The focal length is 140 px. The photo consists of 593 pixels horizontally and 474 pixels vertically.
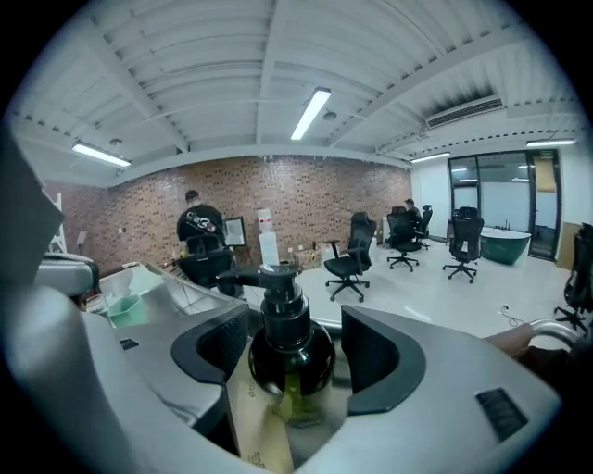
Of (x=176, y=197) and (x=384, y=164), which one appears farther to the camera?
(x=384, y=164)

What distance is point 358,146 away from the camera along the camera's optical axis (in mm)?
3716

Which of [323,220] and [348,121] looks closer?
[348,121]

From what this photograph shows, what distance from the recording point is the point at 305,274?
3.20 metres

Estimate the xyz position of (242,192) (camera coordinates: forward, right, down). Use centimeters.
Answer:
(324.1, -124.9, -120.9)

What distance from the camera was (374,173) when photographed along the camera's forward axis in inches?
163.19

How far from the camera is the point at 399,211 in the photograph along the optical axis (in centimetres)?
299.5

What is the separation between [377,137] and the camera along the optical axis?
314.7 cm

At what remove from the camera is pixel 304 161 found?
349.9 centimetres

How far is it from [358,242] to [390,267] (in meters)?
1.46

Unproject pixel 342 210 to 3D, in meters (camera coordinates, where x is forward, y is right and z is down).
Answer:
(4.028, 1.480, -0.916)

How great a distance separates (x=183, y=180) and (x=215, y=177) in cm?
83.3

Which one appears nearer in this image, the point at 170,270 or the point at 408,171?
the point at 170,270

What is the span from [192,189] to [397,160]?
685.7 centimetres

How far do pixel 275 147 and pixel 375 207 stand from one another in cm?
370.6

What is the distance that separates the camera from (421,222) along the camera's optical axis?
3.22m

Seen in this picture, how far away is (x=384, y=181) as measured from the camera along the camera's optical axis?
14.145 feet
